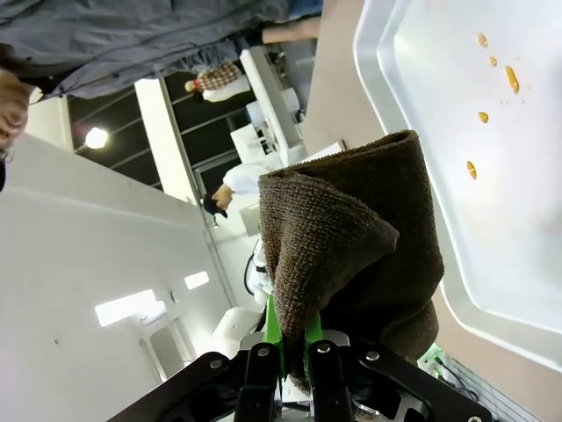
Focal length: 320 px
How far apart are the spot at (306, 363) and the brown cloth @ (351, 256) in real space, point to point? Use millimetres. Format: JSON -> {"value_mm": 43}
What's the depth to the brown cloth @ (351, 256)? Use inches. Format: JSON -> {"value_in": 5}
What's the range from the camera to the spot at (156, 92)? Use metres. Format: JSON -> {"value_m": 6.28}
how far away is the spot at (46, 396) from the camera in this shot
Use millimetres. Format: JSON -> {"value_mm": 1260}
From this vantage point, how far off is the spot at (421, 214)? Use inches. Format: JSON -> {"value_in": 5}
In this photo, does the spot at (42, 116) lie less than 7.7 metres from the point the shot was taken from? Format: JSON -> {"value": true}
